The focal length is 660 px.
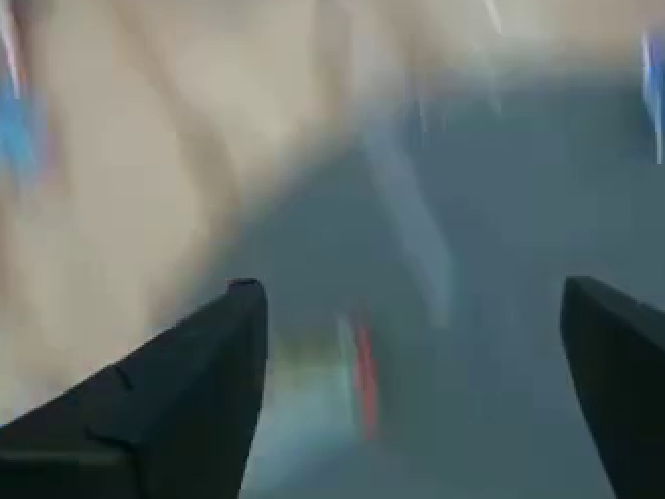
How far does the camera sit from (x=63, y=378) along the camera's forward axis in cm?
30.4

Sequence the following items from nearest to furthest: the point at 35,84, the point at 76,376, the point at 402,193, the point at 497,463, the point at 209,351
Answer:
the point at 209,351 < the point at 497,463 < the point at 402,193 < the point at 76,376 < the point at 35,84

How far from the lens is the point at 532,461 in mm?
248

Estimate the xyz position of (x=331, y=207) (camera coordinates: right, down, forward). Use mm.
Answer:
(0, -18, 285)

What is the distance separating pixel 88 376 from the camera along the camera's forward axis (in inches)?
11.85

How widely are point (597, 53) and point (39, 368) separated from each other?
28.0 centimetres

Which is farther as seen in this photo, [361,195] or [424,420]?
[361,195]

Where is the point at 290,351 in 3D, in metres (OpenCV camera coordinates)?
(-0.017, 0.042, 0.279)

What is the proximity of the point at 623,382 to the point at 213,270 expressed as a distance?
22.7 cm

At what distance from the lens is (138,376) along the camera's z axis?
0.247 ft

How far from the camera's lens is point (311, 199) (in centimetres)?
28.7

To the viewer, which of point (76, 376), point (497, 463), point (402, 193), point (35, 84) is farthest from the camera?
point (35, 84)

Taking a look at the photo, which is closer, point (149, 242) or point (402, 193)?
point (402, 193)

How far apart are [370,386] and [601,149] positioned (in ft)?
0.44

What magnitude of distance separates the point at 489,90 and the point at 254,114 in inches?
4.18

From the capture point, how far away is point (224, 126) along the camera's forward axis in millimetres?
305

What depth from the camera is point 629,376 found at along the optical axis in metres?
0.08

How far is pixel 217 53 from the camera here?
313mm

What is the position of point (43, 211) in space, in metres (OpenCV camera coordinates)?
(-0.137, -0.018, 0.322)

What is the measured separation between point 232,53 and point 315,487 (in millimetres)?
196

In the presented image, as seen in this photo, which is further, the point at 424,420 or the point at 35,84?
the point at 35,84

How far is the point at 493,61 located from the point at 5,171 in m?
0.24

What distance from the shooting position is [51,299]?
1.024 ft
